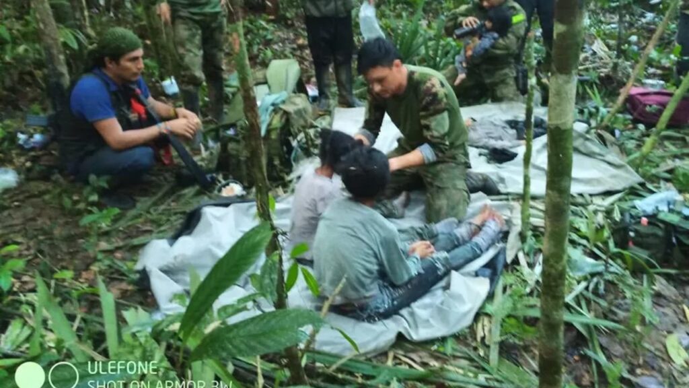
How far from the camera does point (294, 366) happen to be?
224 centimetres

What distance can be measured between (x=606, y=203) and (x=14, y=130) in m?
4.43

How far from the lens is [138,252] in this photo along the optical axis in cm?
374

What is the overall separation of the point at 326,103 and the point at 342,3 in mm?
901

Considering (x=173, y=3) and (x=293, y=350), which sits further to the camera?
(x=173, y=3)

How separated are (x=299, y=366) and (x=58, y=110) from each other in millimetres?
2937

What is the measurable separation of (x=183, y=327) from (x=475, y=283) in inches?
69.8

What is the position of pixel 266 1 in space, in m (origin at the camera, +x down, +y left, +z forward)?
(-2.46, 0.99, 8.10)

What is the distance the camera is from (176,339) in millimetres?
2152

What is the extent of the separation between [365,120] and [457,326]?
168 cm

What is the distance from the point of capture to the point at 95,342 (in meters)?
2.83

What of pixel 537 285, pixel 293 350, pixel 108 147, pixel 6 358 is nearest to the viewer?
pixel 293 350

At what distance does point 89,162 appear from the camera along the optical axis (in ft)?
13.8

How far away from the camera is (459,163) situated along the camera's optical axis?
4.05 m

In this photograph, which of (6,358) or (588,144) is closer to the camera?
(6,358)

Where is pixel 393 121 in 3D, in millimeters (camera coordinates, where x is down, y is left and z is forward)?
(-479, -328, 4195)

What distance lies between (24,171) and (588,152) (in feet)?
13.5

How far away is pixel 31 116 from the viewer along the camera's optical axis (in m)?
4.44

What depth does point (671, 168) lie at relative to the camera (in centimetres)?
454

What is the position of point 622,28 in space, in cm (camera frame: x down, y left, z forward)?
(-166, -279, 636)

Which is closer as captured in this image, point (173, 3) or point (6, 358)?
point (6, 358)

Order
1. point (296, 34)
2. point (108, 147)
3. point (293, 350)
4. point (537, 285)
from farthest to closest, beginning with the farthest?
1. point (296, 34)
2. point (108, 147)
3. point (537, 285)
4. point (293, 350)

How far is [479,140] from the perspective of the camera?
4988 millimetres
